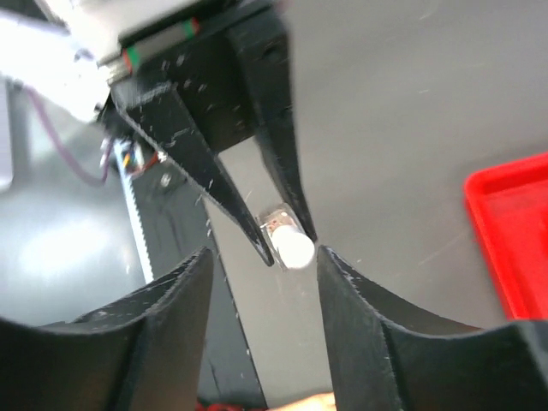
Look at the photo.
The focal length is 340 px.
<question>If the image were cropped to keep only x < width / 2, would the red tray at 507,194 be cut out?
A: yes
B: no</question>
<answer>A</answer>
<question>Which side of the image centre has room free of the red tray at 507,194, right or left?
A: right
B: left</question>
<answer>B</answer>
